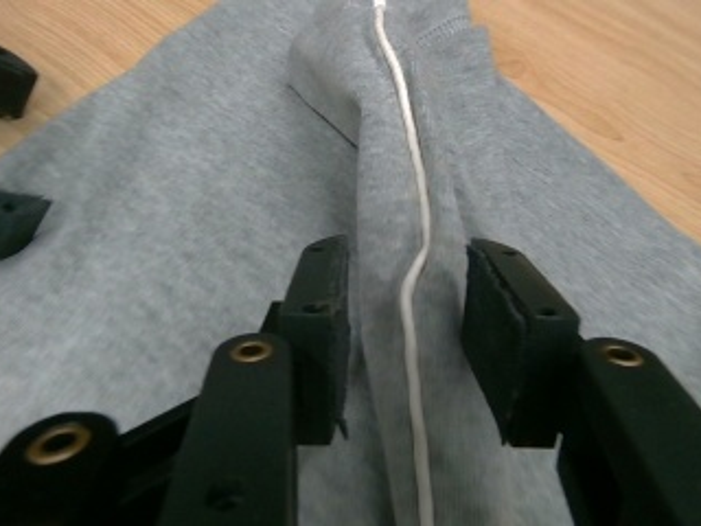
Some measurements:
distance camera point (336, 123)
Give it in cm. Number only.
18.2

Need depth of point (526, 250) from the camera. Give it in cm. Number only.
16.9

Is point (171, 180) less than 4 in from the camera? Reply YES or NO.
NO

